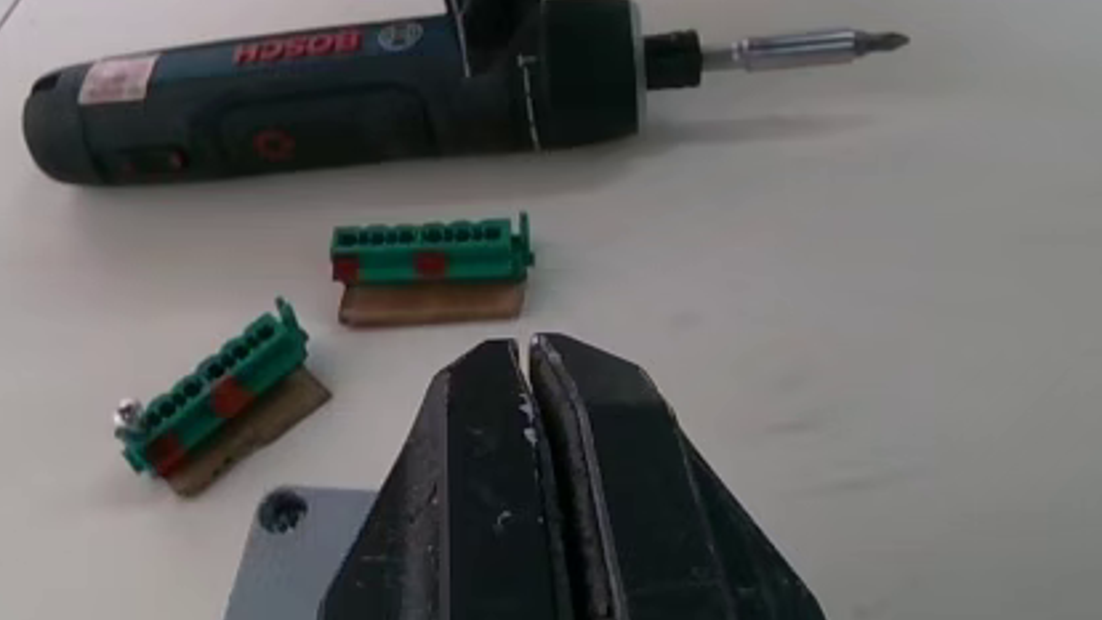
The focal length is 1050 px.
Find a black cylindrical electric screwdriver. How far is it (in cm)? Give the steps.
Location: (360, 91)
Opposite edges: (28, 140), (868, 34)
Span in pixels = sqrt((868 - 28)^2 + (140 - 34)^2) = 847 px
Actual span ≈ 21.7 cm
Depth = focal length * actual span / span in pixels = 1050 * 21.7 / 847 = 26.9 cm
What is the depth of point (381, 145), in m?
0.26
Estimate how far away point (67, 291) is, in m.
0.26
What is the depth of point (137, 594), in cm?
20.0
